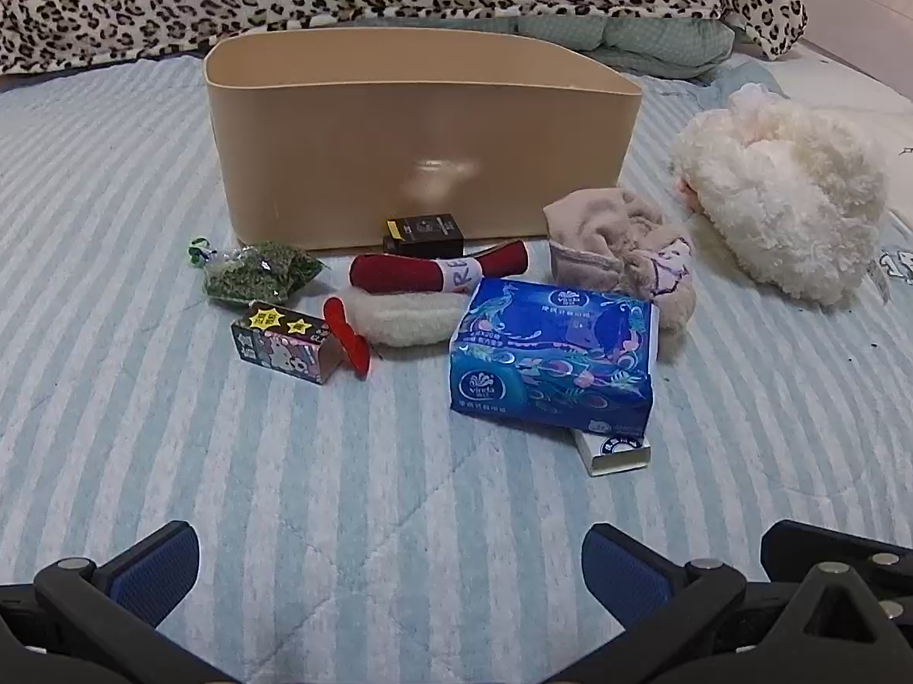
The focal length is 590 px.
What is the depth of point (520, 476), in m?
0.254
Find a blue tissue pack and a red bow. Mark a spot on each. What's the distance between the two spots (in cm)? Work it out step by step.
Blue tissue pack: pixel (551, 357), depth ≈ 24.6 cm
Red bow: pixel (344, 333), depth ≈ 28.2 cm
Difference across the image ≈ 9.3 cm
Depth difference = 28.2 - 24.6 = 3.6 cm
Total distance = sqrt(difference across the image^2 + depth difference^2) = sqrt(9.3^2 + 3.6^2) = 10.0 cm
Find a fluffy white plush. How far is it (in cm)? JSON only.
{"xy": [782, 208], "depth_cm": 32.0}
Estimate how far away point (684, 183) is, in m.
0.453
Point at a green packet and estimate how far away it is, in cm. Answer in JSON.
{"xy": [258, 275], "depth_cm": 31.4}
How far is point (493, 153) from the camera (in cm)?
33.3
